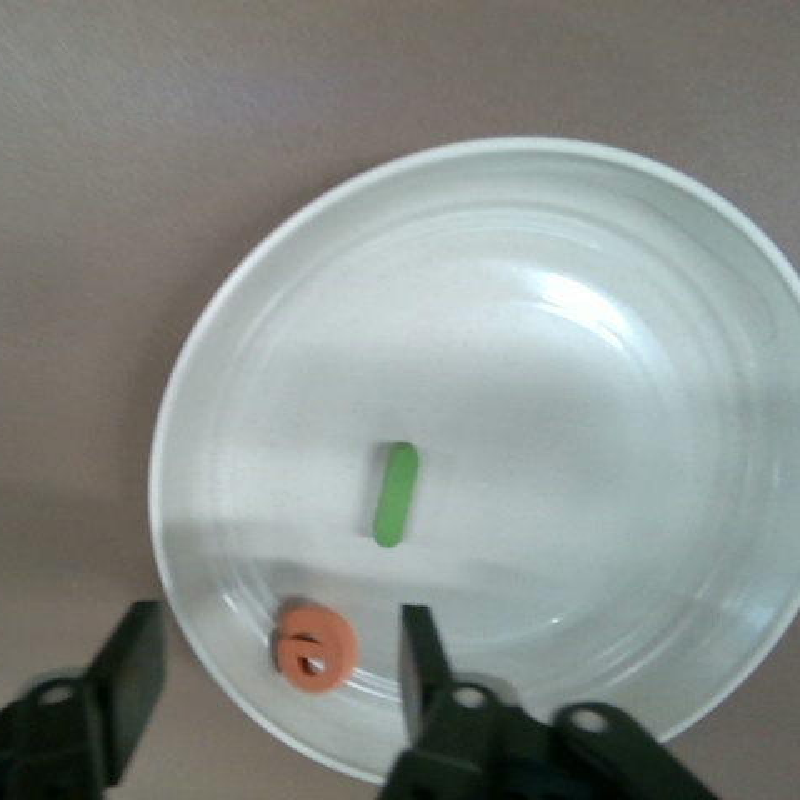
Q1. Which way to the beige plate at (724, 367) from the tool tip, left or right?
A1. right

Q2. How far forward is the beige plate at (724, 367), measured from the fingertips along where the gripper points?
A2. approximately 1.3 inches

Q3. Up-down offset from the TCP line to the beige plate at (724, 367), per the wrist camera?
A3. up 2.6 inches

